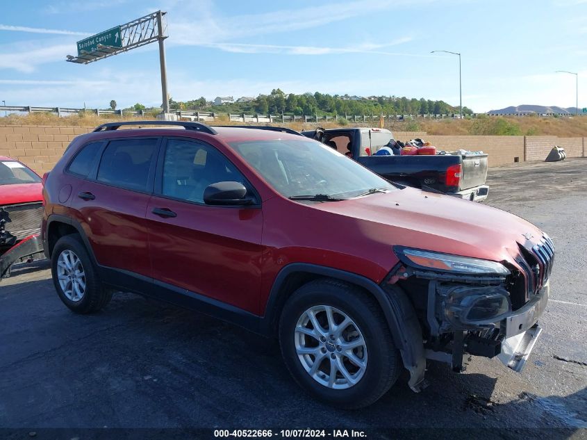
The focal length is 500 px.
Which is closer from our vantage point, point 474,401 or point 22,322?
point 474,401

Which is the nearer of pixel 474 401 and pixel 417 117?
pixel 474 401

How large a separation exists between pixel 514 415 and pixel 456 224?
1243mm

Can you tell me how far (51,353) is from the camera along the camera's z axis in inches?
165

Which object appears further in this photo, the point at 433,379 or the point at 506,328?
the point at 433,379

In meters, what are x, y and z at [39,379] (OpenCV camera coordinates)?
(-1.91, 1.20, 3.72)

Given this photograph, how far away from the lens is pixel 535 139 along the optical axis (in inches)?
1641

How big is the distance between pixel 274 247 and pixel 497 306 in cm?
143

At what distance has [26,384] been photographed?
3664 mm

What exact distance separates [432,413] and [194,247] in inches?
80.8

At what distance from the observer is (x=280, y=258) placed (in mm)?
3336

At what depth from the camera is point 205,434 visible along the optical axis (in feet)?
9.71

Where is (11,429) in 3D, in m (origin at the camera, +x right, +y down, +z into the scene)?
(-1.75, 1.30, 3.08)

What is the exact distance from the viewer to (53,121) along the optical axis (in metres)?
32.5

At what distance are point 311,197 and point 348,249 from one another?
658mm

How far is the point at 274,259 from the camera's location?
3.37 meters

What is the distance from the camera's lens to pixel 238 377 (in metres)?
3.66

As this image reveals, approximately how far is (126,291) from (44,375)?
40.8 inches

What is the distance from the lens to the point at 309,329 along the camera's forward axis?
10.9 ft

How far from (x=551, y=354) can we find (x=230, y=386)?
8.39 feet

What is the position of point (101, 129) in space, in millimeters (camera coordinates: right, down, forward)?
(-2042, -962, 5281)

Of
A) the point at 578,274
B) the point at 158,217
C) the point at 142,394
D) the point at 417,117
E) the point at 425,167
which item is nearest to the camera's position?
the point at 142,394

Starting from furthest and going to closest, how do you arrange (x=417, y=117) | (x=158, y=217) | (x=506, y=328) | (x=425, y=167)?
(x=417, y=117) → (x=425, y=167) → (x=158, y=217) → (x=506, y=328)
